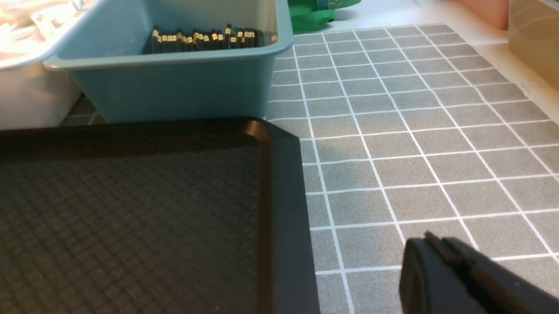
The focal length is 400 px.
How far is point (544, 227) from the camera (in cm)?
30.6
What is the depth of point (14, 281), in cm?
28.1
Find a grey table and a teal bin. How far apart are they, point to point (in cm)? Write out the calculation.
Grey table: pixel (414, 131), depth ≈ 40.8 cm
Teal bin: pixel (174, 87), depth ≈ 37.9 cm
Offset in the image plane ≈ 24.2 cm
Depth offset = 40.8 - 37.9 = 2.9 cm
Total distance = √(offset in the image plane² + depth offset²) = √(24.2² + 2.9²) = 24.4 cm
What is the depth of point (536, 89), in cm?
46.2
